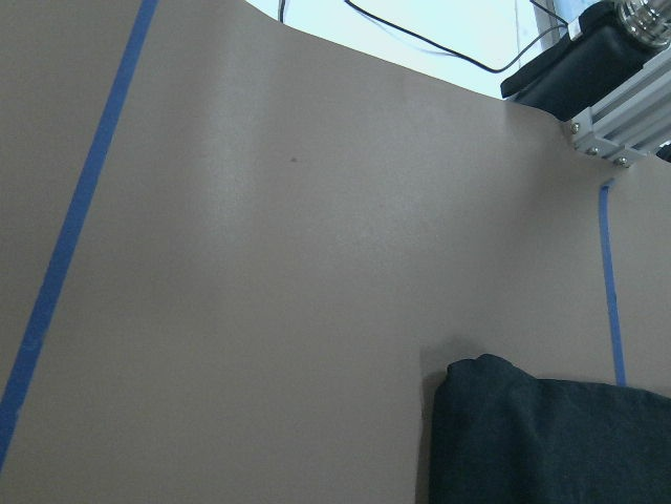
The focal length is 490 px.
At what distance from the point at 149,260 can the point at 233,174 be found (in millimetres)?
79

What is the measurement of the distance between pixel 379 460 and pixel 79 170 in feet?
0.82

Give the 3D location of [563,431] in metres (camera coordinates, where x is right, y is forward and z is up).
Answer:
(0.153, 0.327, -0.118)

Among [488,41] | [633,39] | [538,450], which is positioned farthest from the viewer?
[488,41]

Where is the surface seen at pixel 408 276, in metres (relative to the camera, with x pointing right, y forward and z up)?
(0.051, 0.343, -0.015)

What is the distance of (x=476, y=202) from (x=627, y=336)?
0.16 metres

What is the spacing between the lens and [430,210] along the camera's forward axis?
0.37m

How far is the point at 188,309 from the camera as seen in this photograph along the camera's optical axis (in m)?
0.28

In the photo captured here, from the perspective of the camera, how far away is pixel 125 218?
290 mm

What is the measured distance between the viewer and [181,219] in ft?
0.99

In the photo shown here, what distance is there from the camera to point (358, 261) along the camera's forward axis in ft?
1.09

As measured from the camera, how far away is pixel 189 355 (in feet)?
0.91

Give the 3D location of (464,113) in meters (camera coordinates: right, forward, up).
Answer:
(0.109, 0.413, 0.119)

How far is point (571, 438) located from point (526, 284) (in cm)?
11.2

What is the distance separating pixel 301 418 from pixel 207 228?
129 millimetres

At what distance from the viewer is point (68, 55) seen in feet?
1.03

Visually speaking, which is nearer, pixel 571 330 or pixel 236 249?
pixel 236 249

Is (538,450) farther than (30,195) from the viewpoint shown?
Yes

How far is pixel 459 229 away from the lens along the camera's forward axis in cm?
37.1

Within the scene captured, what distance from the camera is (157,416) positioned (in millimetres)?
262

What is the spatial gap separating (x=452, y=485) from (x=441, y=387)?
0.187 ft

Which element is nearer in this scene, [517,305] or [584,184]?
[517,305]

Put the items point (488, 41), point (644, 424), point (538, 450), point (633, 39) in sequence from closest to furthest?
point (538, 450), point (644, 424), point (633, 39), point (488, 41)
